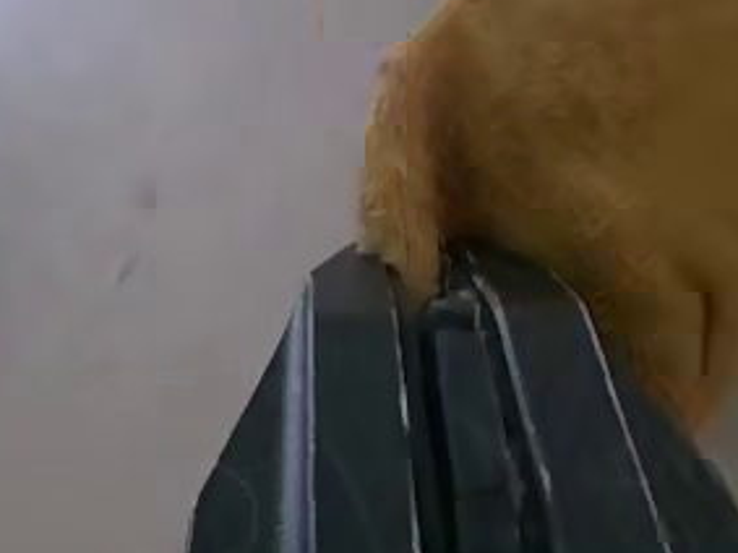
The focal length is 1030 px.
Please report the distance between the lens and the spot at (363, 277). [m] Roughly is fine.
From the lens, the spot at (363, 277) is about 0.08 meters away.

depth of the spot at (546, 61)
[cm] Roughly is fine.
The distance from the camera to the spot at (546, 61) is 9 centimeters.

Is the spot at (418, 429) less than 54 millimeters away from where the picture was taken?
no

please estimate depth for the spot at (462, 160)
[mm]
The spot at (462, 160) has a depth from the camera of 93 millimeters.

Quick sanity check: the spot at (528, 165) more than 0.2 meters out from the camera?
no

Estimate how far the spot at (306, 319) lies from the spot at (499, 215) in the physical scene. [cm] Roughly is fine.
The real-world distance between the spot at (499, 215) and the spot at (306, 319) is approximately 3 centimeters.

